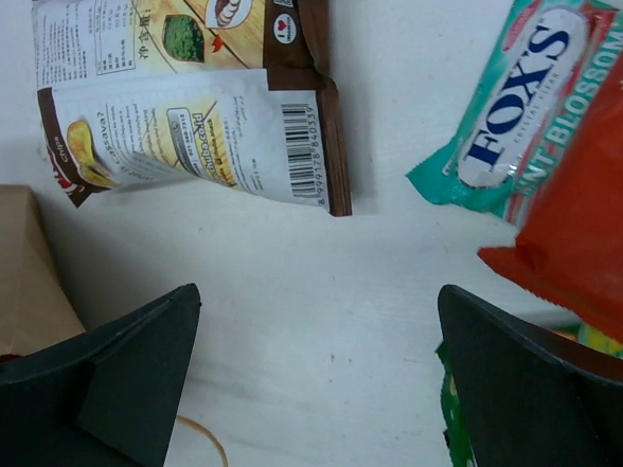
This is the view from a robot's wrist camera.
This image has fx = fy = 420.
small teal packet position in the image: (526, 102)
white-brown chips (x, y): (188, 111)
